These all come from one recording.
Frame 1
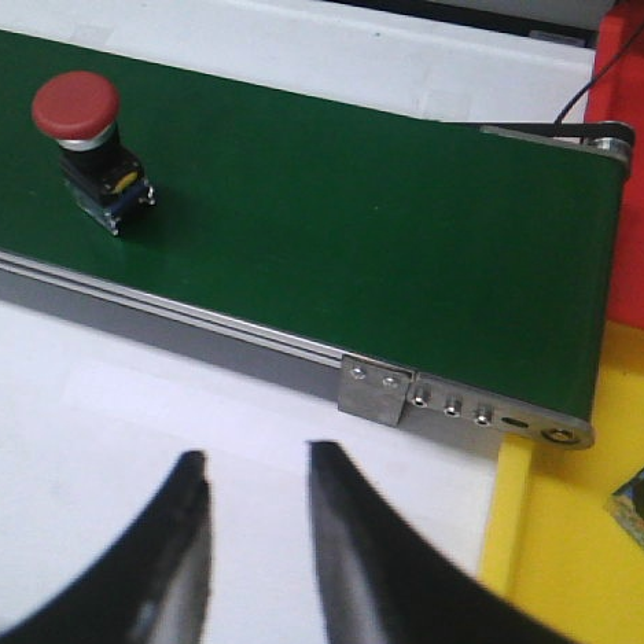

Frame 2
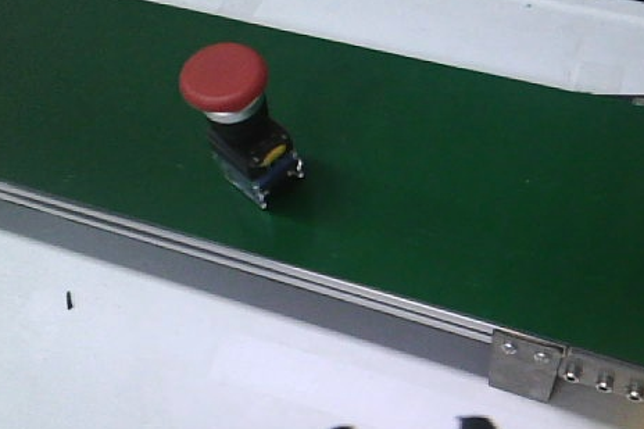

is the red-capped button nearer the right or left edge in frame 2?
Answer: Left.
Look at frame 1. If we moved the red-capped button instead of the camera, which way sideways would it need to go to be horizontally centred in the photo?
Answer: Right.
